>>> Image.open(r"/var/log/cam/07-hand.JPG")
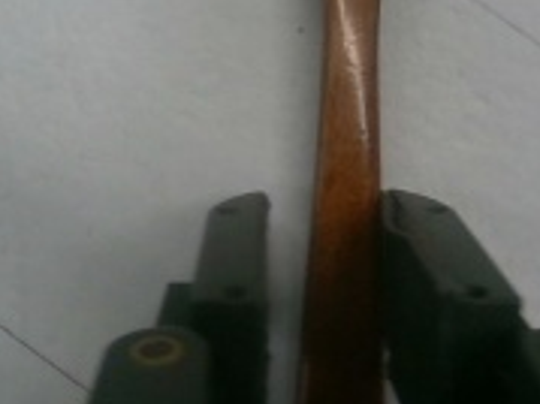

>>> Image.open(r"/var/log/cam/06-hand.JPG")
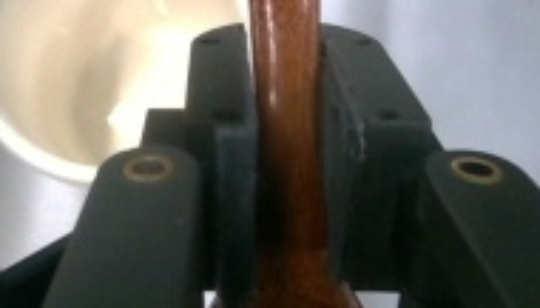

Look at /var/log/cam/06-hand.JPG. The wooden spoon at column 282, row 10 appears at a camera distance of 9.9 cm.
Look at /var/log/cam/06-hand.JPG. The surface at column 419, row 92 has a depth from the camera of 20.3 cm.
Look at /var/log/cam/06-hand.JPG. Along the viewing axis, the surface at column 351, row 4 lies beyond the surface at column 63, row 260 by 14.3 cm.
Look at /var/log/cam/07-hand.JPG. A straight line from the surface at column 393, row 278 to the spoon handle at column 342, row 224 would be 1.1 cm long.
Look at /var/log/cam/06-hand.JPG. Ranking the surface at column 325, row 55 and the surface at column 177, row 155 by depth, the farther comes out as the surface at column 325, row 55.
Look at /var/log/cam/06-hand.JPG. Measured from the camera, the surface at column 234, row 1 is 13.5 cm away.
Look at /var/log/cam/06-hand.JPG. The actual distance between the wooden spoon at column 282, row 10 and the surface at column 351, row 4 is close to 11.5 cm.
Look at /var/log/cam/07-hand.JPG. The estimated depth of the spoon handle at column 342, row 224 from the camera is 9.2 cm.
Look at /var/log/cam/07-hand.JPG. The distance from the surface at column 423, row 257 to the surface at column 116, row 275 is 5.8 cm.
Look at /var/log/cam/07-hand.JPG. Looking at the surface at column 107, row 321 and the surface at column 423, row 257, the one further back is the surface at column 107, row 321.
